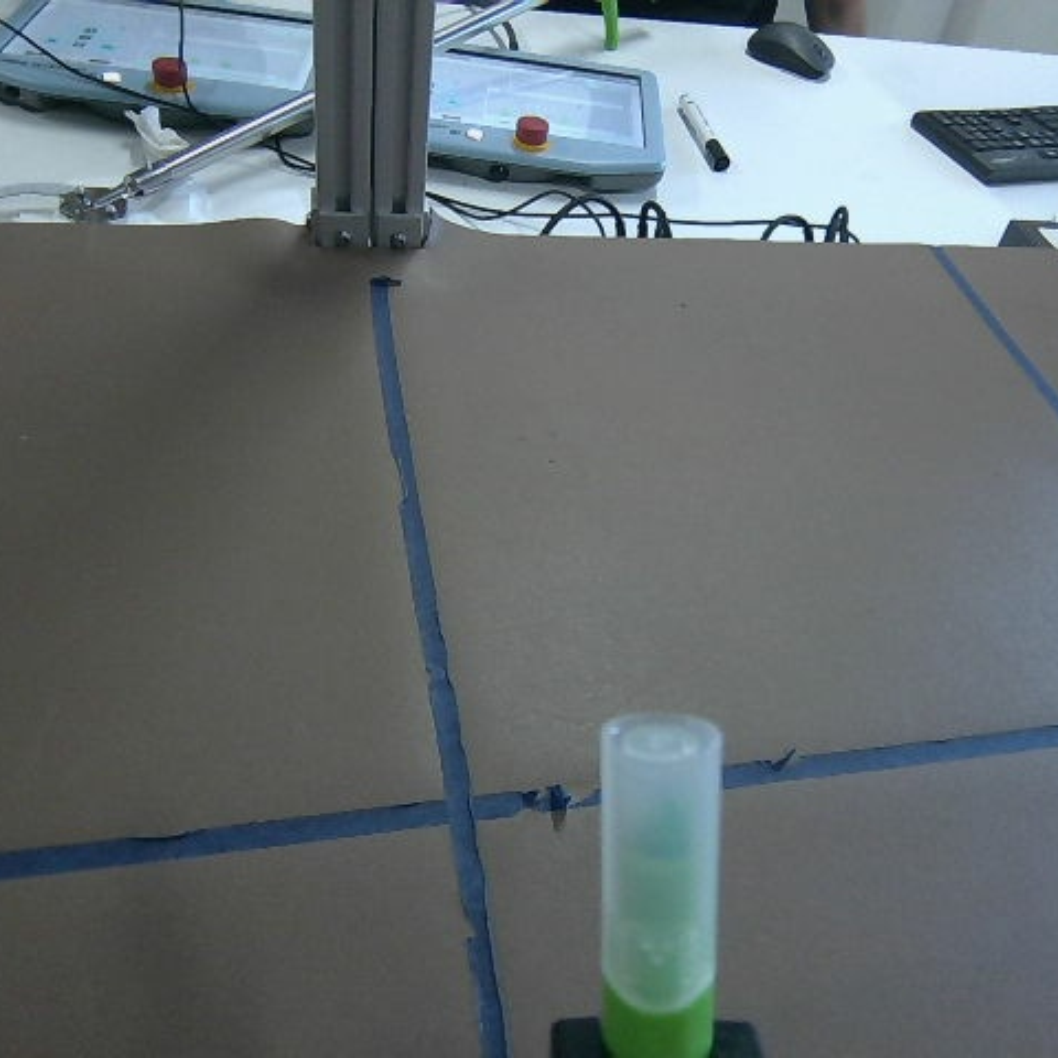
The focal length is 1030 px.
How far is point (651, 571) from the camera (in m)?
0.47
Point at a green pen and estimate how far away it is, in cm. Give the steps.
Position in the image: (660, 761)
Endpoints: (602, 886), (717, 886)
Size in the image = 717 - 602 = 115 px
Actual size ≈ 2.0 cm
Depth = focal length · actual size / size in the image = 1030 · 2.0 / 115 = 17.9 cm
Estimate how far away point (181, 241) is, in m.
0.60
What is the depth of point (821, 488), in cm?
53.4
